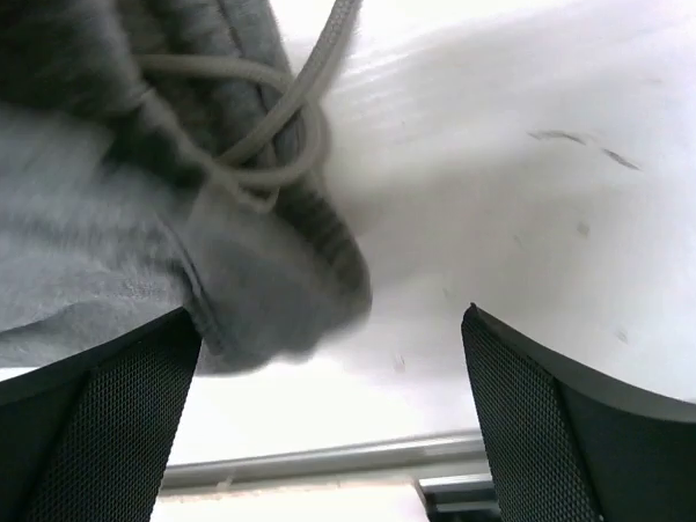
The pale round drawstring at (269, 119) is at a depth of 0.146 meters.
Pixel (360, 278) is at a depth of 0.179 meters.
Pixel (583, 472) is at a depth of 0.074 meters.
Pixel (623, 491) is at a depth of 0.063 meters.
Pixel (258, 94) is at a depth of 0.144 meters.
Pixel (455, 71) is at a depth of 0.135 meters.
